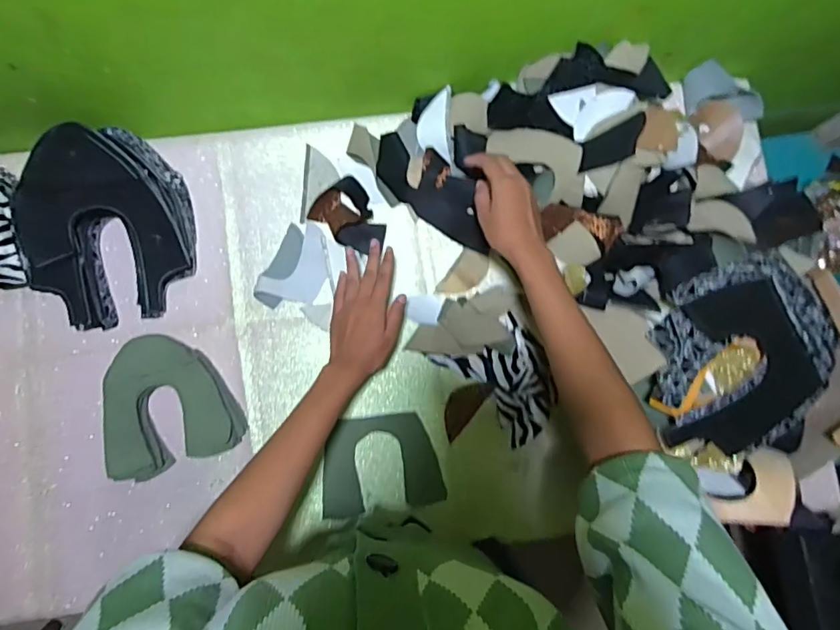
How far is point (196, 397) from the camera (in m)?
0.630
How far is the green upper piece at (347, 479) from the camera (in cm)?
66.7
